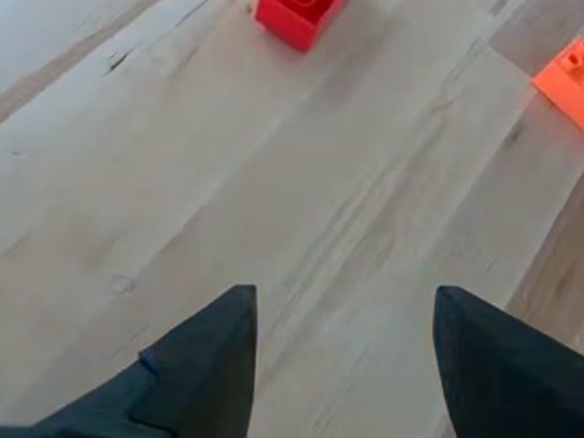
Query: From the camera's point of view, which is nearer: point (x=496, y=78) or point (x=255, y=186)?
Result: Point (x=255, y=186)
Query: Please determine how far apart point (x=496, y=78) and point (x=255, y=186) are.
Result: 0.154 m
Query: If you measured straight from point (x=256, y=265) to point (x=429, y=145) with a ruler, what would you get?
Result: 0.110 m
